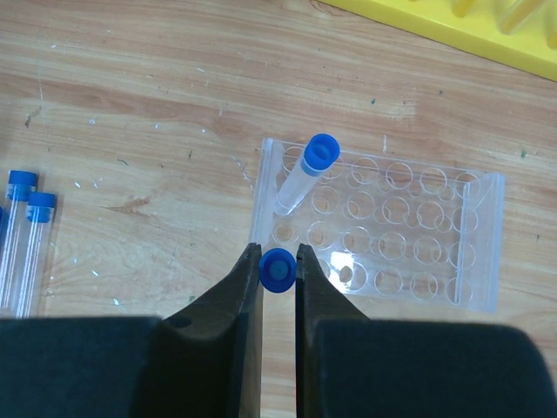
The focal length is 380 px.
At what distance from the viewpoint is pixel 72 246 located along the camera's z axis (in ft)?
0.744

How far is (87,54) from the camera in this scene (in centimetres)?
24.2

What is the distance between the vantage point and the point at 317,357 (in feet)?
0.131

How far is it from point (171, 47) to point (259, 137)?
8.2cm

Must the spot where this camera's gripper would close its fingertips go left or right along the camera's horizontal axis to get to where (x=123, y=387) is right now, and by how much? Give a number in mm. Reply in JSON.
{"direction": "left", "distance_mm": 16}

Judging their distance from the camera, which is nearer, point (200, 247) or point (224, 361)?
point (224, 361)

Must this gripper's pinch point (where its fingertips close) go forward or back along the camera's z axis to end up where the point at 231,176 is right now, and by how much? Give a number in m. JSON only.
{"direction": "forward", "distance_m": 0.083}

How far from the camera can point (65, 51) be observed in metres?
0.242

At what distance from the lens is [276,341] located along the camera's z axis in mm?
220

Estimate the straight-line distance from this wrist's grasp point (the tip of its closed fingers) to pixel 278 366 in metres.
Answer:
0.100

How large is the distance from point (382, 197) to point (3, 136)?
236 millimetres

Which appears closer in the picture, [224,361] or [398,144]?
[224,361]

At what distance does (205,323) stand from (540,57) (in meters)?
0.265

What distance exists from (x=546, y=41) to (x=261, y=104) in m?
0.186

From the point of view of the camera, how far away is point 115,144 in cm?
23.5

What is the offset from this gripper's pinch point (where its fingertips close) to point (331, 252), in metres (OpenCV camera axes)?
(0.030, 0.007, 0.074)

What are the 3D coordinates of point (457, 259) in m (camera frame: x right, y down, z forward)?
(0.109, 0.031, 0.223)

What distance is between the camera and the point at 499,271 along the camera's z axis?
0.224m

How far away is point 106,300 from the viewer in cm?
22.3

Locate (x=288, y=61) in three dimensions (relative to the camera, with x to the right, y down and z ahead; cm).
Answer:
(0.7, -9.5, 24.1)

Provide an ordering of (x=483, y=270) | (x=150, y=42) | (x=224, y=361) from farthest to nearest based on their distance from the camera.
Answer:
(x=150, y=42)
(x=483, y=270)
(x=224, y=361)

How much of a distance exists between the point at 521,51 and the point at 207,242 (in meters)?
0.231

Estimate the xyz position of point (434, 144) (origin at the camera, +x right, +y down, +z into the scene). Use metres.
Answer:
(0.100, -0.041, 0.234)

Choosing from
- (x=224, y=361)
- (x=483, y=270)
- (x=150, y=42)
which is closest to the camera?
(x=224, y=361)

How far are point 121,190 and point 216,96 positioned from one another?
0.082 meters

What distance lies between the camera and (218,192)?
0.231 metres
